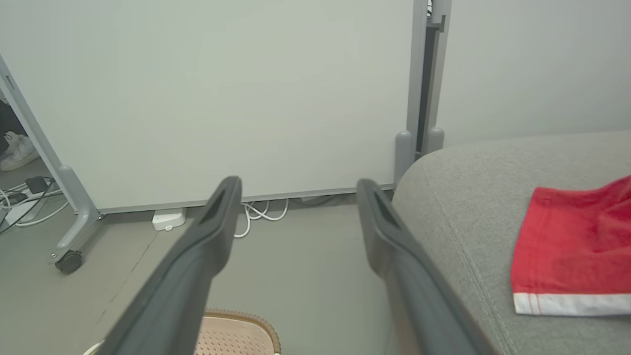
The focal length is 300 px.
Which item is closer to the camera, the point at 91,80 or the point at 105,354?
the point at 105,354

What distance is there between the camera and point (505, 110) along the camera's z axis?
28.96 inches

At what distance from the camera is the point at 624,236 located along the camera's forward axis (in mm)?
228

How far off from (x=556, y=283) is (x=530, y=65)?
24.89 inches

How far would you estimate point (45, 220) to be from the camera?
99.0 centimetres

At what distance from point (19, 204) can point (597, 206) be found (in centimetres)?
162.7

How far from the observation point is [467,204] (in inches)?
13.79

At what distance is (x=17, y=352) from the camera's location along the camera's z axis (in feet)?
1.92

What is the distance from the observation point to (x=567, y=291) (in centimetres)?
22.4

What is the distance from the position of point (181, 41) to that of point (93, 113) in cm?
31.6

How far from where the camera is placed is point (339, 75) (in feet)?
2.23

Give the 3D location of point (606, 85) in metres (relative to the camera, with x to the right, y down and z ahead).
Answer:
(0.700, -0.221, 0.694)

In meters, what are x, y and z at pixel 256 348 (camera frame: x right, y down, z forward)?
(-0.099, 0.281, 0.479)

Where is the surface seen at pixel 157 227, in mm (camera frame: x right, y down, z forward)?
(-495, 158, 891)

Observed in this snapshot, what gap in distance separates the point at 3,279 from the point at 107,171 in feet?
1.44

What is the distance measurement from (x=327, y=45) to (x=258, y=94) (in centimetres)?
19.5

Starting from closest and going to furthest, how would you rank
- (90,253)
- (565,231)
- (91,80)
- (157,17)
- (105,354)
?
(105,354)
(565,231)
(157,17)
(91,80)
(90,253)

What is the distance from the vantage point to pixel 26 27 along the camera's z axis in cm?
59.3

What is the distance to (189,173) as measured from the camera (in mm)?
819

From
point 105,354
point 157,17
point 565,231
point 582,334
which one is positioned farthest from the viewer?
point 157,17

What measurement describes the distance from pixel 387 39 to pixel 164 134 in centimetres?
59.6

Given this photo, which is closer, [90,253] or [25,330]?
[25,330]

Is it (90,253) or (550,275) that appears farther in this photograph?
(90,253)
